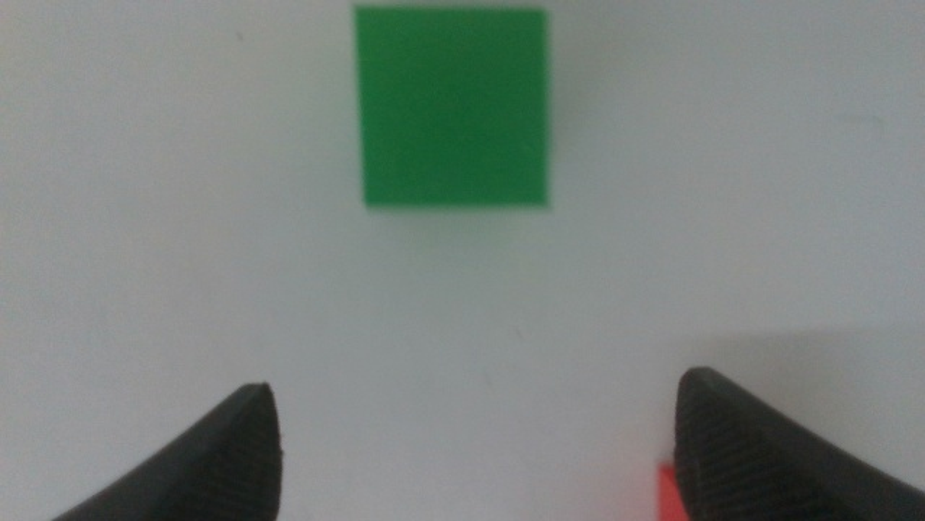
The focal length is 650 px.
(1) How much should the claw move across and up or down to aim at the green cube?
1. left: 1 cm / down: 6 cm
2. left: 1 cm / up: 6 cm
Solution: 2. left: 1 cm / up: 6 cm
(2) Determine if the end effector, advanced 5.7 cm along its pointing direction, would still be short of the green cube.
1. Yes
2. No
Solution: 1. Yes
